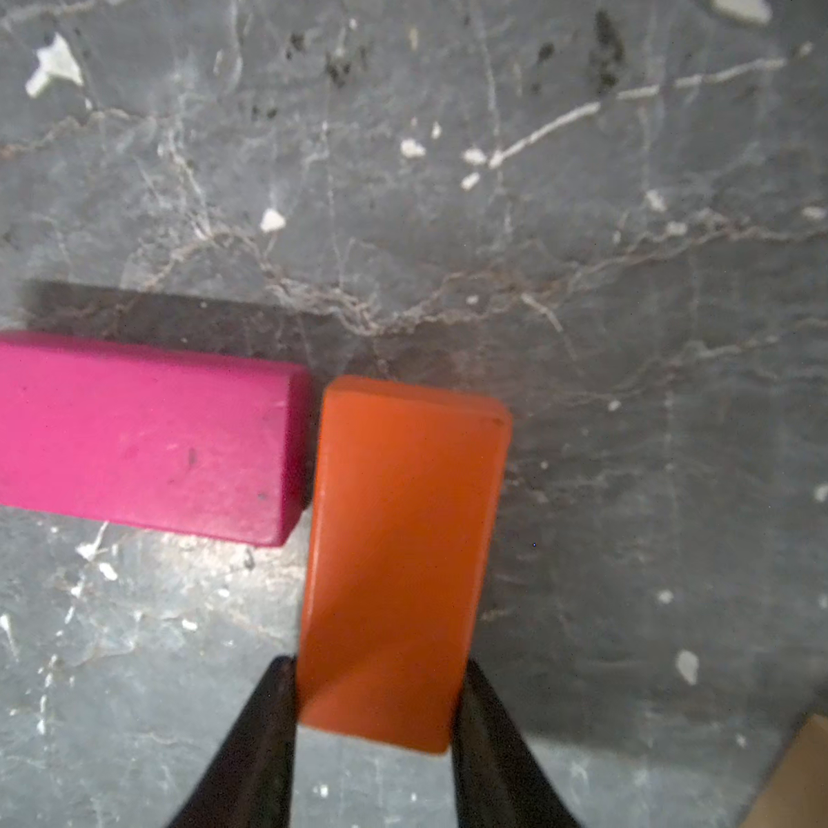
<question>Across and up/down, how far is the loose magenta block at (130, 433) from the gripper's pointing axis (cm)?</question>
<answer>The sideways and vertical offset from the gripper's axis to the loose magenta block at (130, 433) is 4.4 cm to the left and 4.9 cm up.</answer>
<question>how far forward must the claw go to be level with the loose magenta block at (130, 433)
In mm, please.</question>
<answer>7 mm more.</answer>
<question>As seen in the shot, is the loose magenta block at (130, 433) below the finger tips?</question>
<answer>No.</answer>
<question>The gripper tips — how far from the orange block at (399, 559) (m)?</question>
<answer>It measures 0.034 m.</answer>
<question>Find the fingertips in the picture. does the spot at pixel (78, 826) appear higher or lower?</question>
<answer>In the picture, the spot at pixel (78, 826) appears lower than the fingertips.</answer>
